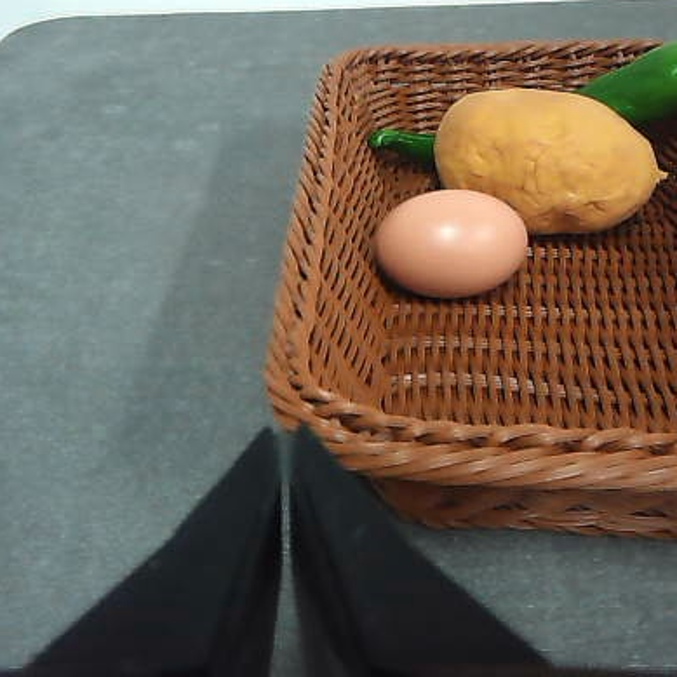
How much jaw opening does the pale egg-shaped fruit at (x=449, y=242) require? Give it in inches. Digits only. 2.3
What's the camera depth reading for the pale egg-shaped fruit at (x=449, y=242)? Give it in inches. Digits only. 11.8
